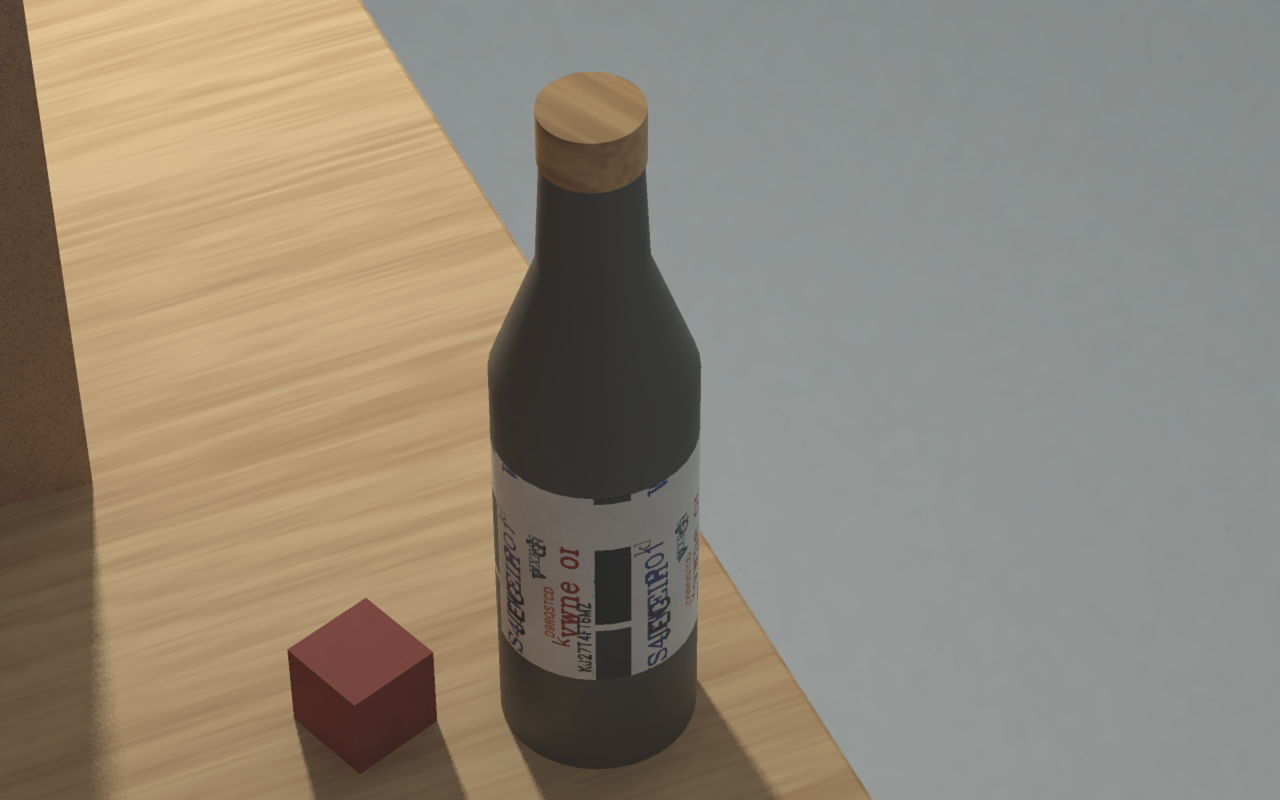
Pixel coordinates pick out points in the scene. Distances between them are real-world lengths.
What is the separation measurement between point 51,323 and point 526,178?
1150mm

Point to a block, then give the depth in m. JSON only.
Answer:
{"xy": [362, 685], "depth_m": 1.099}

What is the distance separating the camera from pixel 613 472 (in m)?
1.030

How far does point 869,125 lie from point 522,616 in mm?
1281

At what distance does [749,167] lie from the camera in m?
2.300

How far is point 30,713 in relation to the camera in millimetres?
1132

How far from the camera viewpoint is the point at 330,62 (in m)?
1.362

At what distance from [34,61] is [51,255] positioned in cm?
24.5

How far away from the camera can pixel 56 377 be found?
1169 mm

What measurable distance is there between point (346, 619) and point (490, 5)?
4.395ft

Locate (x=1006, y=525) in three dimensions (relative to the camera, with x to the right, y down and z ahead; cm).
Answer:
(20.5, 7.0, 207.5)

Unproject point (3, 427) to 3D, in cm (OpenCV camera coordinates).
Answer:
(-20.1, 0.9, 117.4)

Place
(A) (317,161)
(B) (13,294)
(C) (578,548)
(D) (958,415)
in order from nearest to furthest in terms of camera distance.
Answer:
(C) (578,548), (B) (13,294), (A) (317,161), (D) (958,415)

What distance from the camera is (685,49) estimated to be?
2385 millimetres

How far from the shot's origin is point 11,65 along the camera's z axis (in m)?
1.083

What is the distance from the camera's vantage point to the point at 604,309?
1005 millimetres

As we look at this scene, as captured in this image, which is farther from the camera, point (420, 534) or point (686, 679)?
point (420, 534)

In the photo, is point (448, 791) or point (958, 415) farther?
point (958, 415)
